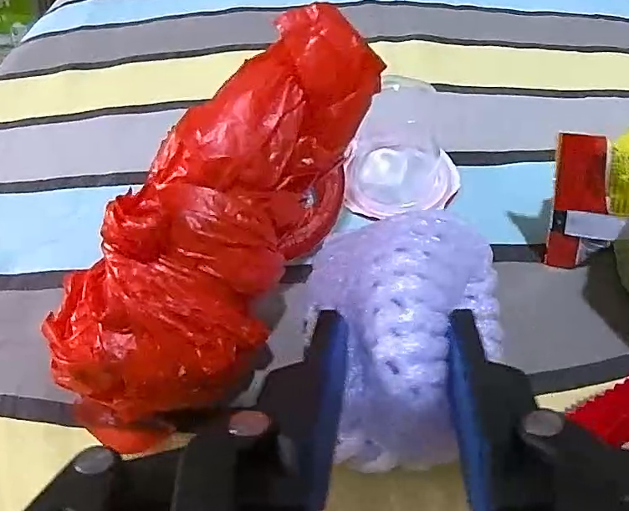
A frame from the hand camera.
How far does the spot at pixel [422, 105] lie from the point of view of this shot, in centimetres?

22.9

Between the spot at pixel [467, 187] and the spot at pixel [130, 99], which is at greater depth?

spot at pixel [130, 99]

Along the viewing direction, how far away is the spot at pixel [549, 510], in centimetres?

6.2

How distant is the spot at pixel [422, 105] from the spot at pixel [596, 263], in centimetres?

11.1

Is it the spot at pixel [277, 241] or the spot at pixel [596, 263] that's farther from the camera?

spot at pixel [596, 263]

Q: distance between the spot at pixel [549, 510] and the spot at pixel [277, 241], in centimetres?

8.9

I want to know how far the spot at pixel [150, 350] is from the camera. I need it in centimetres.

11.7

